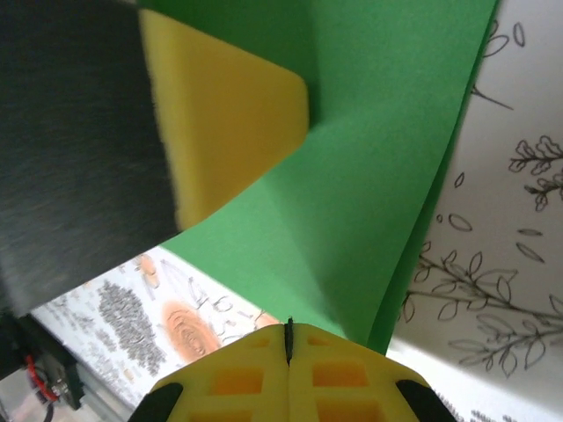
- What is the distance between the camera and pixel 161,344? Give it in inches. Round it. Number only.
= 7
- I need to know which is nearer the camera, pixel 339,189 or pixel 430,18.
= pixel 430,18
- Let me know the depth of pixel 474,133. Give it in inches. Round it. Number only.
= 3
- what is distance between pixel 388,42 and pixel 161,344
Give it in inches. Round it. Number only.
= 7
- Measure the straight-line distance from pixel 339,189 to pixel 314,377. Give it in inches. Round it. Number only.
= 2
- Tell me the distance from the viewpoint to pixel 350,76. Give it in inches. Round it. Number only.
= 3
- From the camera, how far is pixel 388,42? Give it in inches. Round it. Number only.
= 3
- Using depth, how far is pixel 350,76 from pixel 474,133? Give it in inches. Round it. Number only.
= 1
